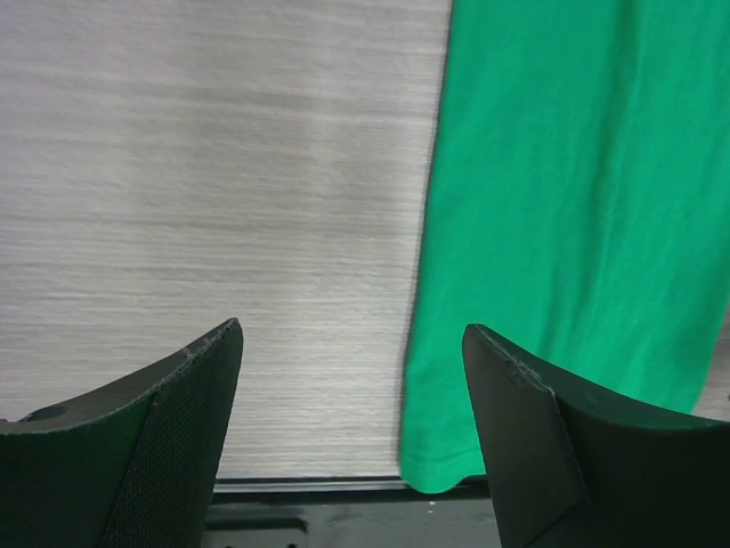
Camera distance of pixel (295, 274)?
About 253 millimeters.
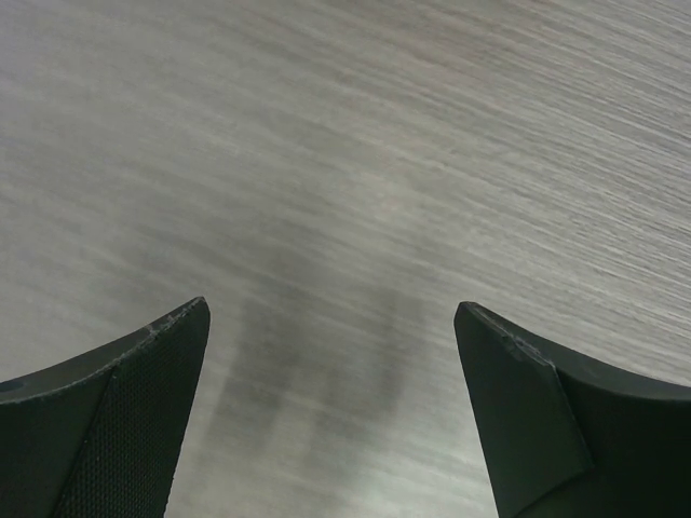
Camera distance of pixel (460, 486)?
About 177 millimeters.
